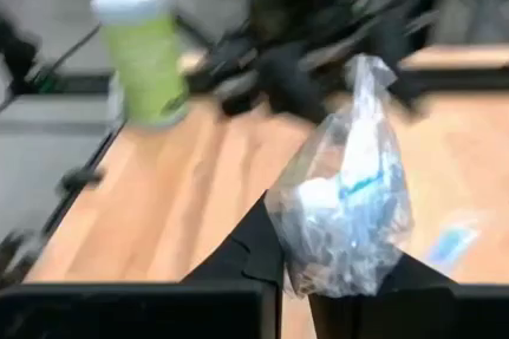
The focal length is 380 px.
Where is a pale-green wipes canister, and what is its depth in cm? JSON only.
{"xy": [130, 5], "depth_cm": 51.3}
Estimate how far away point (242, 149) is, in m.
0.57
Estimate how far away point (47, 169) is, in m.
1.90
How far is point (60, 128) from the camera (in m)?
2.20
